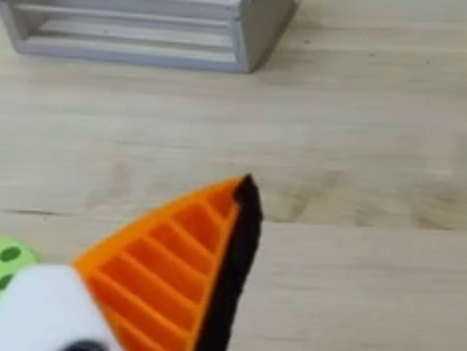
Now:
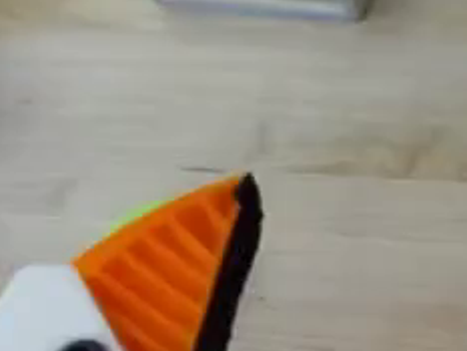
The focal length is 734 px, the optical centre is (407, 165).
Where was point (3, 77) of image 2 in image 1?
out of view
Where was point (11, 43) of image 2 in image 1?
out of view
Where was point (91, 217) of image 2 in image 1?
out of view
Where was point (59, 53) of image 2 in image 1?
out of view
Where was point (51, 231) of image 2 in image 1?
out of view
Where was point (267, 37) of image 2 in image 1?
[141, 84]
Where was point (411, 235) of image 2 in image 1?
[296, 283]
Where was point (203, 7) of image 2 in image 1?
[70, 55]
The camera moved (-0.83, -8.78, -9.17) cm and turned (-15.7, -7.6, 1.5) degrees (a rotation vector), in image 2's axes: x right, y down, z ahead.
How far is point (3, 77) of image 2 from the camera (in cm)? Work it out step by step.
Same point in image 1: out of view, so can't triangulate
Depth by eye: about 59.9 cm
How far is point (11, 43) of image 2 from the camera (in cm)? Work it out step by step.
Same point in image 1: out of view, so can't triangulate
Depth by eye: about 62.0 cm
